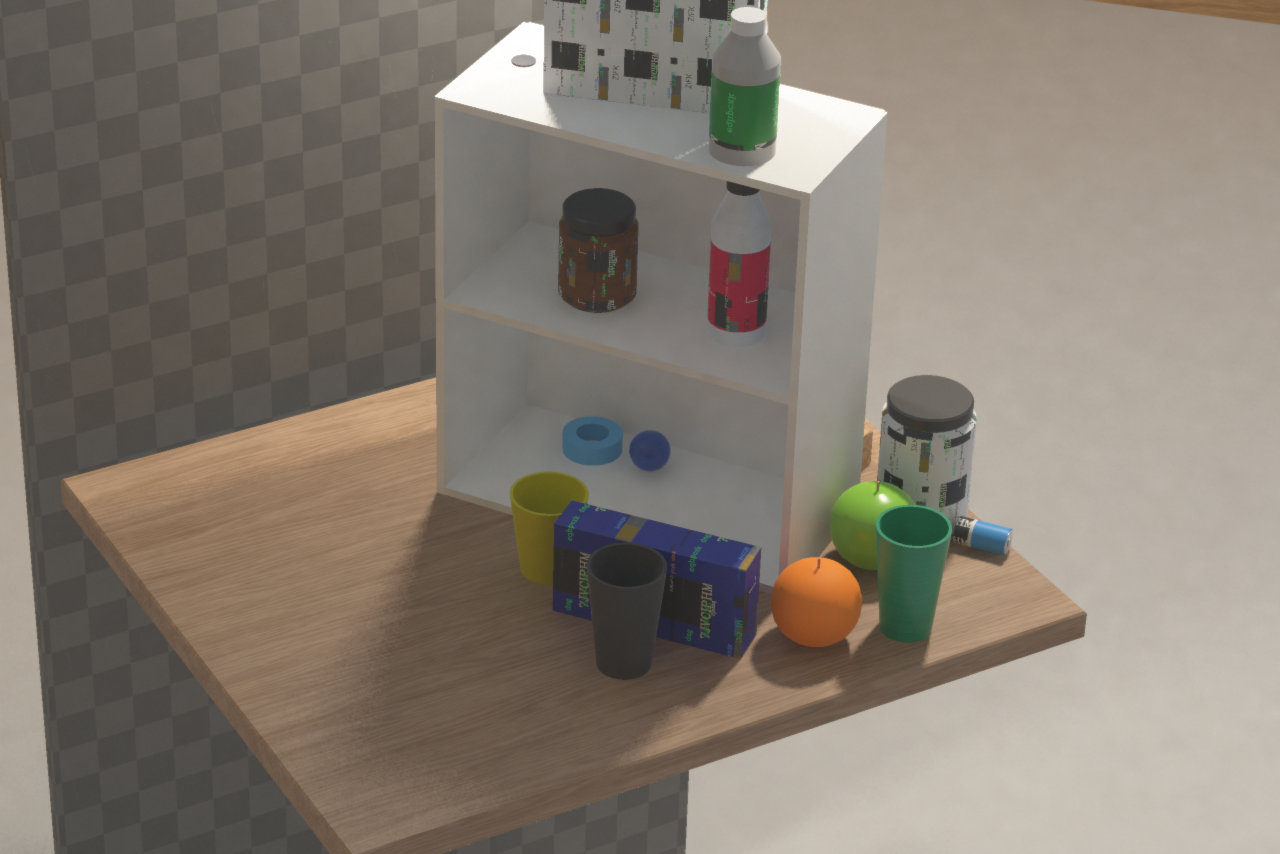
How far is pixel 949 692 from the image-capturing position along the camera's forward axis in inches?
178.20

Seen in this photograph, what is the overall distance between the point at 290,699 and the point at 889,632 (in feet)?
1.773

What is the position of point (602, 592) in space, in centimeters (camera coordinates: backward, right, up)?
(-307.3, -3.3, -14.4)

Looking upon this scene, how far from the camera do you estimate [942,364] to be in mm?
5198

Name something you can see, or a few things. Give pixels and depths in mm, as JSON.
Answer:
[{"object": "jar", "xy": [929, 443], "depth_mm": 3255}]

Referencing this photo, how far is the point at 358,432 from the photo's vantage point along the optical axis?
11.326 feet

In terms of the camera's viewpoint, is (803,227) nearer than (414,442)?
Yes

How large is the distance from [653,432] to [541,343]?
0.153m

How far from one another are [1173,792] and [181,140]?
1.673 metres

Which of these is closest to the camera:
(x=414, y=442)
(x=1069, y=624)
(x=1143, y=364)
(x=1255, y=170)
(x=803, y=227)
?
(x=803, y=227)

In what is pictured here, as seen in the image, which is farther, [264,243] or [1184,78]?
[1184,78]

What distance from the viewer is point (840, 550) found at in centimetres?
325.9

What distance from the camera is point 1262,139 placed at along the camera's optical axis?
581.8cm

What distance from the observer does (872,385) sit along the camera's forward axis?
5144 mm

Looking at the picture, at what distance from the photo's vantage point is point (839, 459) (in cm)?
327.4

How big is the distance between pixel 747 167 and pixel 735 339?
0.668 ft

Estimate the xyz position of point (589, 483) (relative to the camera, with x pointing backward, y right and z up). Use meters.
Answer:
(-3.373, -0.048, -0.054)

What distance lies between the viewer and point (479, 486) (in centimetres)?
336.3
